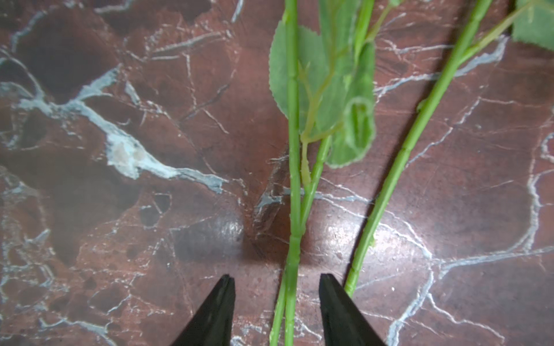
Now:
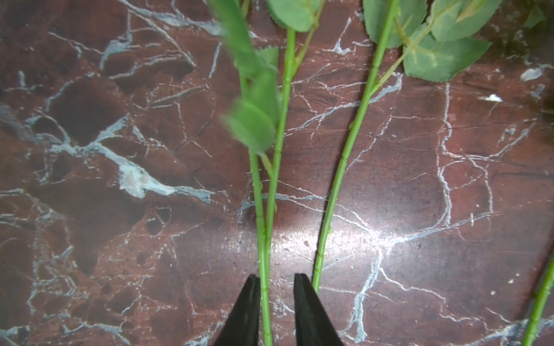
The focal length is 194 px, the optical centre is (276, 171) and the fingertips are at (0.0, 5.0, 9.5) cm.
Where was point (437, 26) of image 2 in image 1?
out of view
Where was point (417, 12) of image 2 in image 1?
out of view
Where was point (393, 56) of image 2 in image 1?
[500, 8]
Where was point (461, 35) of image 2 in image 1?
out of view
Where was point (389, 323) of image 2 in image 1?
out of view
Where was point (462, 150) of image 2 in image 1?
out of view
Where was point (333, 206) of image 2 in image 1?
[381, 212]
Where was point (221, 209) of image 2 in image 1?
[235, 203]
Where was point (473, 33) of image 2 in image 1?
out of view
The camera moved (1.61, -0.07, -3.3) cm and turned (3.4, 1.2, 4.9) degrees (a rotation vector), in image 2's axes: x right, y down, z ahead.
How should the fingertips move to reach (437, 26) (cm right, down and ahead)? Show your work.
Same point in image 1: out of view, so can't triangulate
Estimated depth ≈ 11.7 cm
Right of the camera ≈ 9.7 cm
Down from the camera ≈ -8.2 cm
From the fingertips = (right, down, depth) − fingertips = (9.7, -8.2, 11.7) − (0.0, 5.0, 9.5) = (9.7, -13.2, 2.2) cm
Is that point where the fingertips would close? no
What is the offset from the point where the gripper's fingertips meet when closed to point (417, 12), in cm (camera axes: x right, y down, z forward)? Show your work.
Same point in image 1: out of view, so can't triangulate
Estimated depth ≈ 11.1 cm
Right of the camera ≈ 8.1 cm
Down from the camera ≈ -8.6 cm
From the fingertips = (right, down, depth) − fingertips = (8.1, -8.6, 11.1) − (0.0, 5.0, 9.5) = (8.1, -13.6, 1.6) cm
Is that point where the fingertips would close? no
